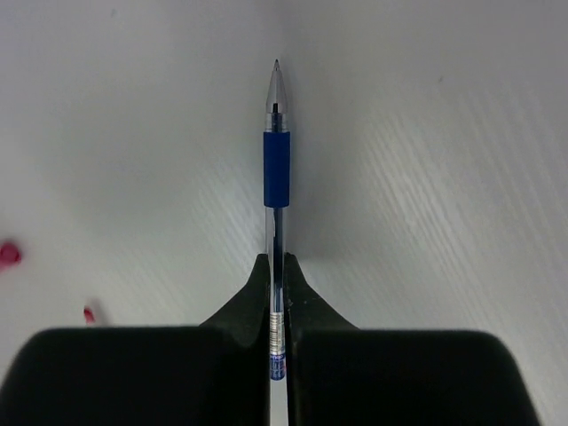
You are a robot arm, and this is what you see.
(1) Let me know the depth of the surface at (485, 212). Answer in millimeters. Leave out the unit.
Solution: 139
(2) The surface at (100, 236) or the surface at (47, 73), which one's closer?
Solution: surface at (47, 73)
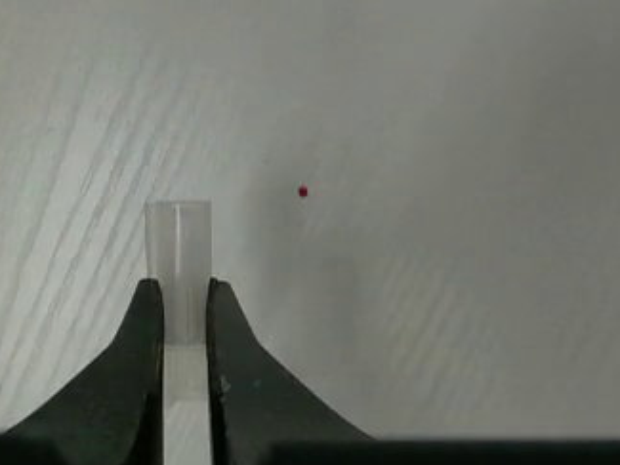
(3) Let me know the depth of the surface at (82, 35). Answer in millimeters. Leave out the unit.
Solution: 198
